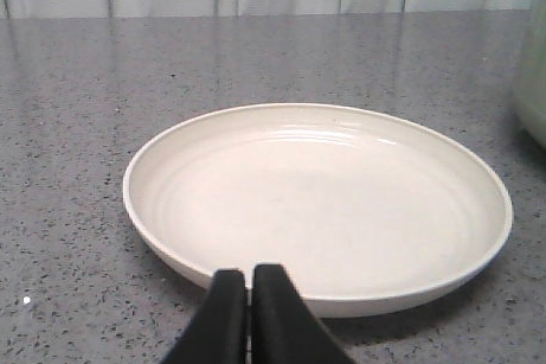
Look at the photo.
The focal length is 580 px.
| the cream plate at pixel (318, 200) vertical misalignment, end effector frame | down by 7 centimeters |
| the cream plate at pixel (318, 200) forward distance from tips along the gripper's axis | 19 centimeters |
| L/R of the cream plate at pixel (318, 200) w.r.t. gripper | right |
